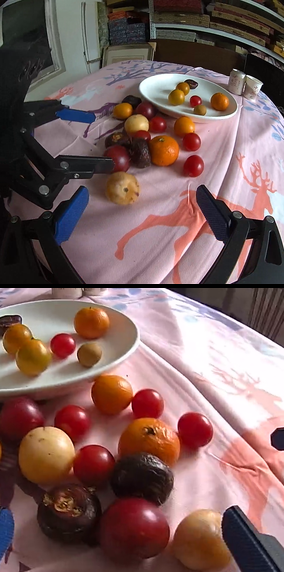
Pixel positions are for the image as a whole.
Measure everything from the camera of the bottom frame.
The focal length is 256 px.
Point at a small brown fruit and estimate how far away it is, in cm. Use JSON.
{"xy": [88, 354], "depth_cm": 26.2}
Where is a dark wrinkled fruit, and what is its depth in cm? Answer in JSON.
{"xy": [69, 514], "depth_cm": 14.5}
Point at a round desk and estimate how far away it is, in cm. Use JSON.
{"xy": [246, 397], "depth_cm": 26.7}
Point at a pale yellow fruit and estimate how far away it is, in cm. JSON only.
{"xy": [201, 540], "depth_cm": 12.6}
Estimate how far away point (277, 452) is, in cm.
21.1
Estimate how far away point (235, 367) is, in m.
0.313
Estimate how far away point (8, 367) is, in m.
0.272
